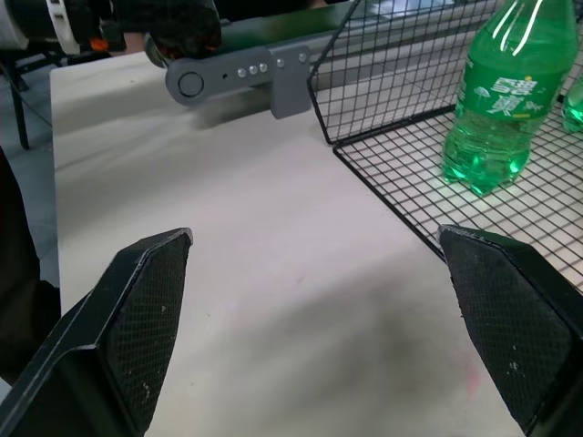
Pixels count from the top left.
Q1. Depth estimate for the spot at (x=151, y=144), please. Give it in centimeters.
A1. around 34.8 centimeters

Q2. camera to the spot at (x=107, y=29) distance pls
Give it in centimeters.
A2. around 26.1 centimeters

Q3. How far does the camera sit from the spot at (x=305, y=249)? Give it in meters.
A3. around 0.245 meters

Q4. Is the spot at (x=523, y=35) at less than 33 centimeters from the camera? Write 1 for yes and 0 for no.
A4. 1

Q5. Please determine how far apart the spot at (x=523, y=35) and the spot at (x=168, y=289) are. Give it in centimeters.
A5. around 24.2 centimeters

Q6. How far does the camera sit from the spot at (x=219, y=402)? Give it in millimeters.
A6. around 175 millimeters

